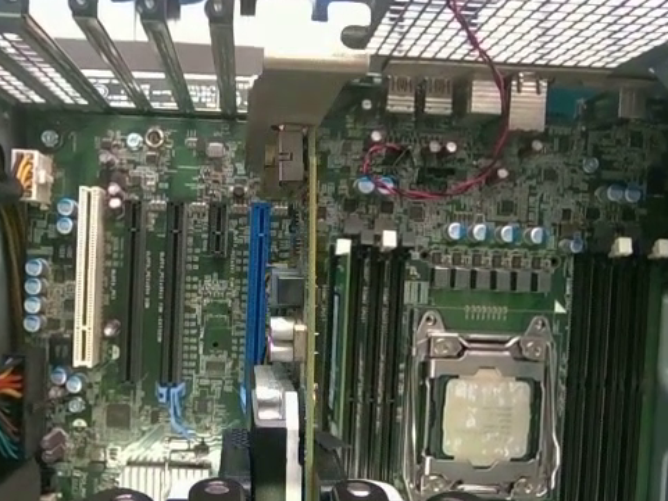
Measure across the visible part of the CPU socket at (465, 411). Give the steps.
True span ≈ 7.6 cm
Endpoints: (404, 408), (555, 416)
Span in pixels = √((555 − 404)² + (416 − 408)²) = 151 px
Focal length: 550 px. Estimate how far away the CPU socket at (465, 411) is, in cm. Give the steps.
Distance from the camera = focal length × true span ÷ span in pixels = 550 × 7.6 ÷ 151 = 27.7 cm
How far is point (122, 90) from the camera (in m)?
0.236
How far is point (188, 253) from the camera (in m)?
0.272
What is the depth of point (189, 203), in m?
0.271
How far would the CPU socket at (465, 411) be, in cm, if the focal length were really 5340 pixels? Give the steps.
Distance from the camera = focal length × true span ÷ span in pixels = 5340 × 7.6 ÷ 151 = 268.8 cm
